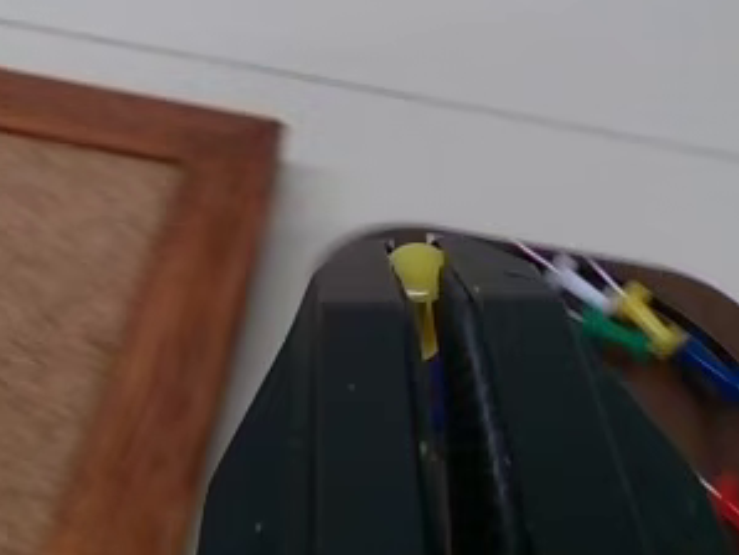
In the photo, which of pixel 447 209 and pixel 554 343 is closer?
pixel 554 343

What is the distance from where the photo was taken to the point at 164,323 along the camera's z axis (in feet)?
0.56

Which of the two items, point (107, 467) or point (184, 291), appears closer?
point (107, 467)

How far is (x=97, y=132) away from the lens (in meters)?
0.20

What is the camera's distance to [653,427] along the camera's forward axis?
0.07m

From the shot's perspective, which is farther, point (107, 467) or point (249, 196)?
point (249, 196)

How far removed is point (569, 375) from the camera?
0.07m

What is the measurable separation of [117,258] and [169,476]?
0.05 metres

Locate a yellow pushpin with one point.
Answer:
(415, 276)

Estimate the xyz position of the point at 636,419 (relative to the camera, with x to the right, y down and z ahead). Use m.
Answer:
(0.018, 0.010, 0.070)

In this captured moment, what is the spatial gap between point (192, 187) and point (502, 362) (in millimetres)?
134

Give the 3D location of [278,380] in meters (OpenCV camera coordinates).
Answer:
(-0.007, 0.008, 0.073)

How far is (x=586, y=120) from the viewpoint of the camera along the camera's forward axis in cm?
26.5

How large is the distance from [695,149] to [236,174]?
13.4 cm

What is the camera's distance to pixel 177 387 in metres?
0.16

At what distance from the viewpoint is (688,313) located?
0.666ft

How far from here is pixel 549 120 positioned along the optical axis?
10.31 inches

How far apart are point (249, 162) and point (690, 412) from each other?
99 mm
